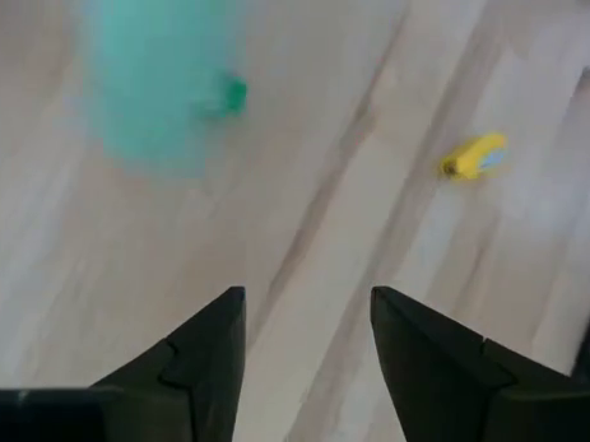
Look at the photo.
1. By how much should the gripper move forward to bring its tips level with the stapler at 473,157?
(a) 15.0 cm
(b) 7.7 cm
(a) 15.0 cm
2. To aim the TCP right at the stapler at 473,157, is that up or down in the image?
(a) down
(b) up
(b) up
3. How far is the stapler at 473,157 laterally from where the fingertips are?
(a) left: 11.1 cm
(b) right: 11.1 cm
(b) right: 11.1 cm
